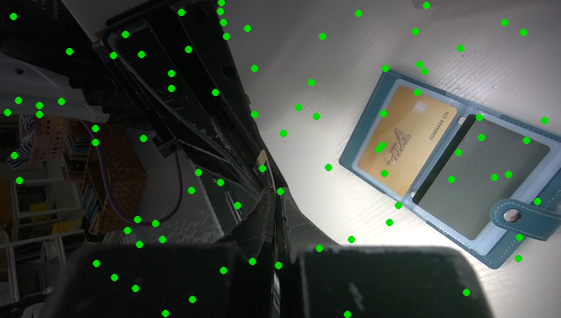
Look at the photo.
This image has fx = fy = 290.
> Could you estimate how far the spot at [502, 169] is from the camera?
0.207 meters.
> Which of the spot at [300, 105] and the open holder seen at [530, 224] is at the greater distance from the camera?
The spot at [300, 105].
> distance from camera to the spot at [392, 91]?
0.258 meters.
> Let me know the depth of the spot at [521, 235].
0.202 meters.
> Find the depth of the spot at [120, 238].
0.782 meters.
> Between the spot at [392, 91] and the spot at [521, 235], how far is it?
0.147 meters.
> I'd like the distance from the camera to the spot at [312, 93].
0.329 meters.
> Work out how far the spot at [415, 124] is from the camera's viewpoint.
0.245 meters.
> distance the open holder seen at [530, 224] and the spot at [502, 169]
0.042 meters.
